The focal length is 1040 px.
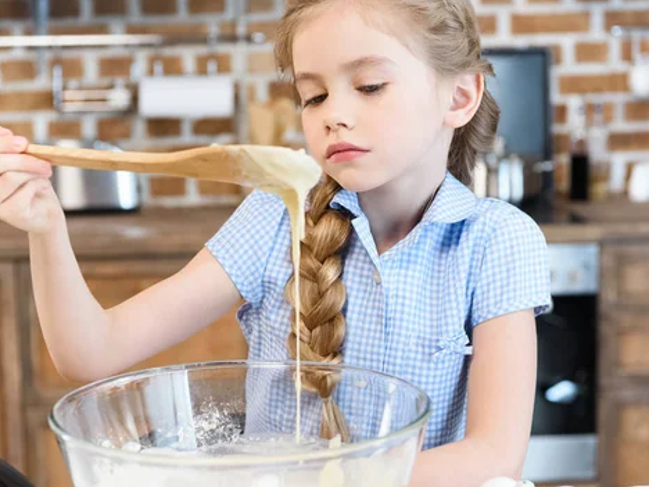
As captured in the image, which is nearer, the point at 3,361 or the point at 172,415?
the point at 172,415

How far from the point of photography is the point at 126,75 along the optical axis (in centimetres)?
301

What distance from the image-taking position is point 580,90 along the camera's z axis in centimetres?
310

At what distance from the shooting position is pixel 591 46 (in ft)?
10.1

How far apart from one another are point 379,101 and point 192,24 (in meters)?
1.91

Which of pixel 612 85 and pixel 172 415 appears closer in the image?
pixel 172 415

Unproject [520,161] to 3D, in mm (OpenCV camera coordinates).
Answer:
(528, -220, 2802)

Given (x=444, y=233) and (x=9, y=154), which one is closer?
(x=9, y=154)

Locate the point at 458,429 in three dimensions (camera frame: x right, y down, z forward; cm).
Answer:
(17, 24, 133)

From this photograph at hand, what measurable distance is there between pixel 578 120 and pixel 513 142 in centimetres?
22

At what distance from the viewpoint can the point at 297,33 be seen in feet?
4.09

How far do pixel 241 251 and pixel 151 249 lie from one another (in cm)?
112

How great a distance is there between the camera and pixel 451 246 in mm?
1365

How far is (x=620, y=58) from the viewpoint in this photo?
3103 millimetres

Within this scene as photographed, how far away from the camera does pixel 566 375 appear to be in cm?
263

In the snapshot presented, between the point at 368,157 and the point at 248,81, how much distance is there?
6.17 feet

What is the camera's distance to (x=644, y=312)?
2568mm

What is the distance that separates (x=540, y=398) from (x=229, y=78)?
1217 mm

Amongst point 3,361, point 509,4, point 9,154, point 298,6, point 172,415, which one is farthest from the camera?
point 509,4

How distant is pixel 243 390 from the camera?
2.91 feet

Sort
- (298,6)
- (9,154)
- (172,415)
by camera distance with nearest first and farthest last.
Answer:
(172,415) < (9,154) < (298,6)

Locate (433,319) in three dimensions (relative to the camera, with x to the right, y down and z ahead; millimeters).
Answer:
(140, 98, 1338)

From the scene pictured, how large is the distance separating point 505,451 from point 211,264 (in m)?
0.51
